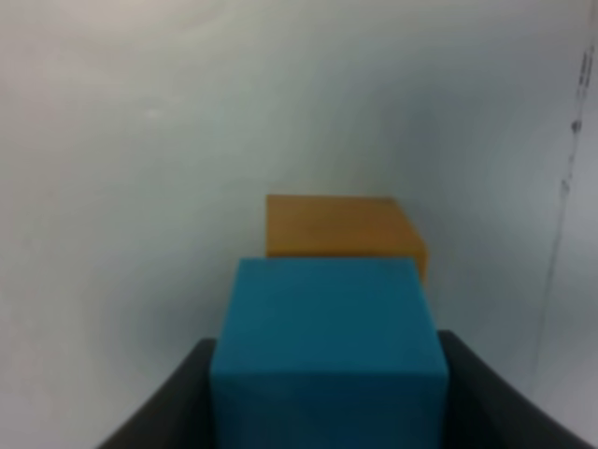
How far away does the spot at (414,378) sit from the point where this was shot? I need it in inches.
4.4 inches

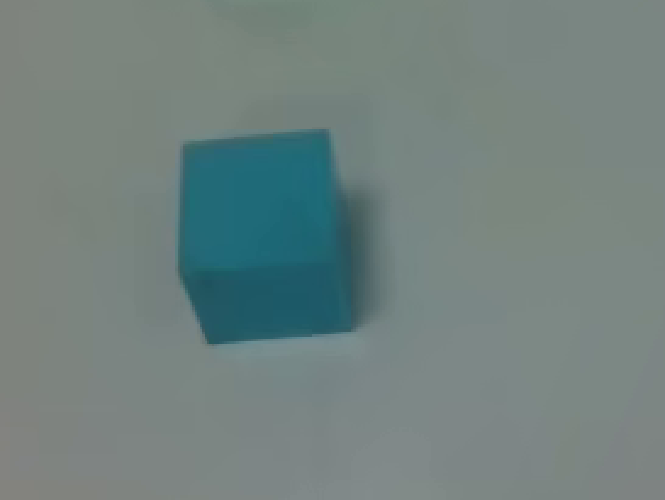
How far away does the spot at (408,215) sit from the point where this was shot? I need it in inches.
16.5 inches

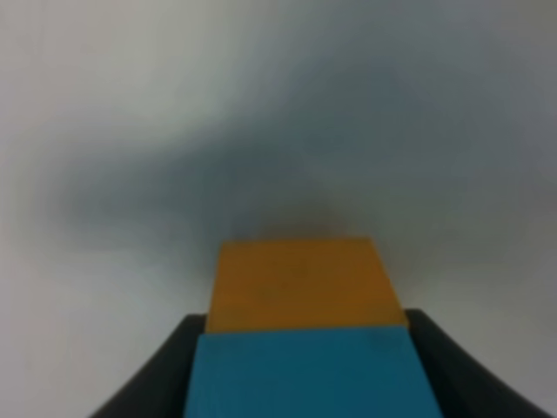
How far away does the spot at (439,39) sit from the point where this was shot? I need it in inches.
5.4 inches

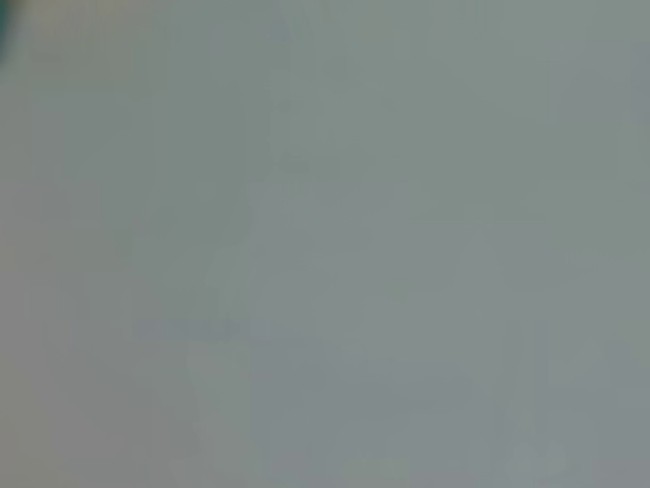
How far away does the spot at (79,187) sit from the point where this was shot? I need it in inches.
17.9 inches

